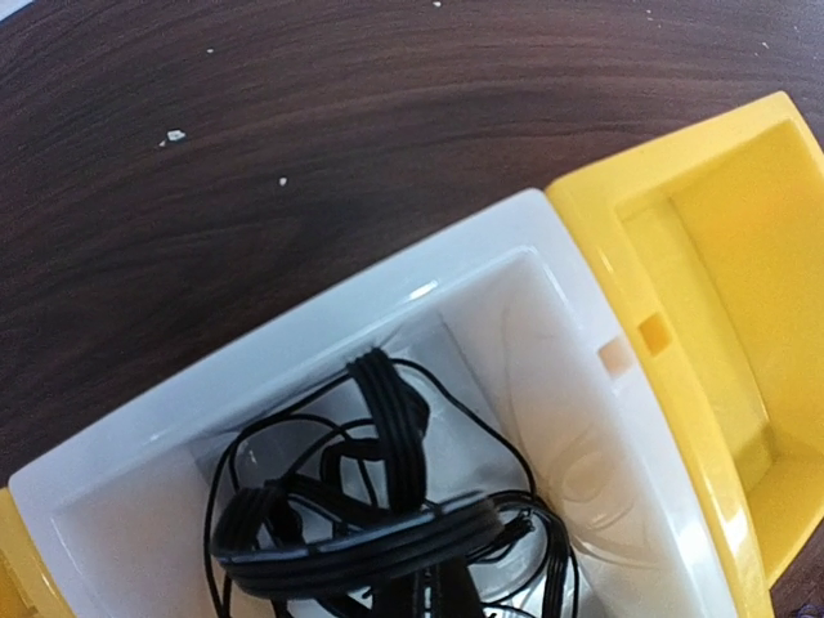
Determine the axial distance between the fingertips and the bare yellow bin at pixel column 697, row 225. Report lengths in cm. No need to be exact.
10
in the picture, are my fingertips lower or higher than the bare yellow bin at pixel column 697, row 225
lower
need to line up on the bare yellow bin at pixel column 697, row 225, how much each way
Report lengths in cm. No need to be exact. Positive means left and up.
(-12, +6)
